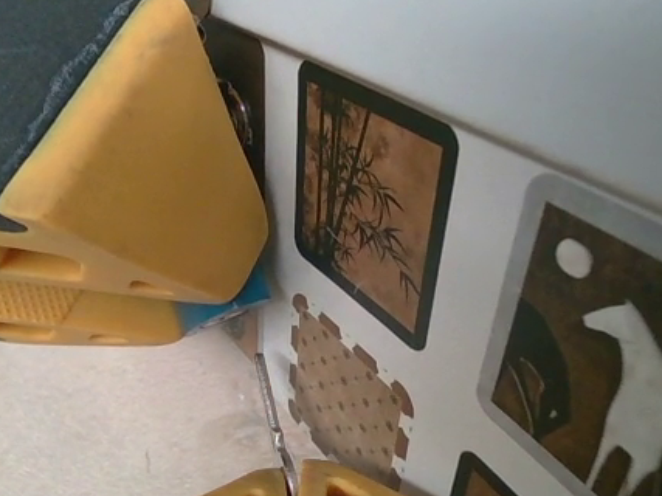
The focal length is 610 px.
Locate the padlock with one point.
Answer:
(222, 315)

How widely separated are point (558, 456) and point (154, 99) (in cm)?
5.7

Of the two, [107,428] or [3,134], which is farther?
[107,428]

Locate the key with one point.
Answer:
(270, 405)

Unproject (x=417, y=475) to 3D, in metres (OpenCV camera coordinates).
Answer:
(0.012, 0.031, 0.084)

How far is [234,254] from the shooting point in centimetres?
8.8

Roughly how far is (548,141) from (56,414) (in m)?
0.200

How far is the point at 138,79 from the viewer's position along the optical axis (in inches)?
2.67

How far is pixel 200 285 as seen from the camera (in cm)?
8.2

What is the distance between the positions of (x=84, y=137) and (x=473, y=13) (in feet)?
0.130

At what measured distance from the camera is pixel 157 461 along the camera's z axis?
0.189m

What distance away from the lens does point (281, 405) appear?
0.119m

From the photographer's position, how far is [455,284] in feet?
0.216

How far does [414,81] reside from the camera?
0.060 metres

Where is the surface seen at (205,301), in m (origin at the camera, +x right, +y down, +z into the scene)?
(-0.018, 0.008, 0.087)

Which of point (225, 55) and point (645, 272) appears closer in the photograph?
point (645, 272)

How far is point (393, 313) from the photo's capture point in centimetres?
7.8

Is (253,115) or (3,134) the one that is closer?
(3,134)
